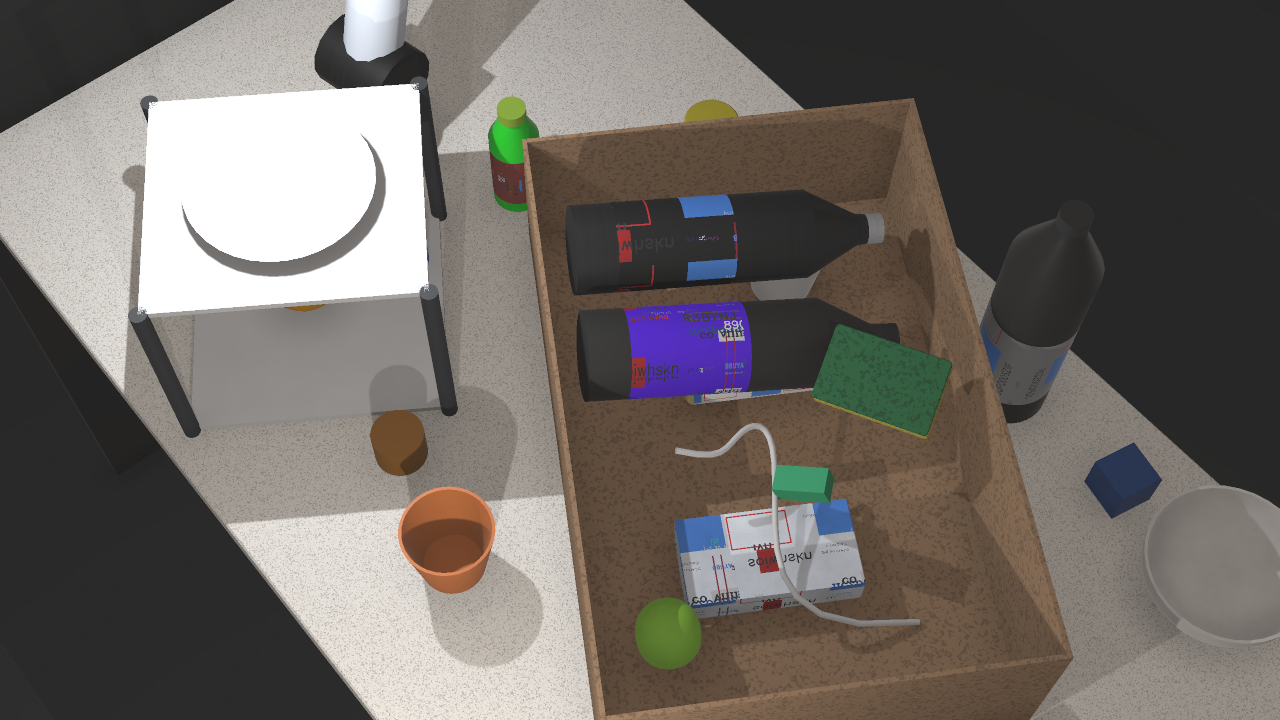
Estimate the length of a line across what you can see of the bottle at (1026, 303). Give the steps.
Actual span ~ 8.5 cm
Opposite edges: (994, 288), (1078, 328)
Span in the image = sqrt((1078 - 994)**2 + (328 - 288)**2) = 93 px
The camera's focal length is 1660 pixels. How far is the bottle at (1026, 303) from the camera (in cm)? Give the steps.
Depth = focal length * actual span / span in the image = 1660 * 8.5 / 93 = 151.7 cm
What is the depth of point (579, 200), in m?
1.75
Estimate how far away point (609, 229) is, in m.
1.57
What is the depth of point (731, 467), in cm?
166.0
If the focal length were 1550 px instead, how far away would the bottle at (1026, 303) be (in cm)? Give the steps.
Depth = focal length * actual span / span in the image = 1550 * 8.5 / 93 = 141.7 cm
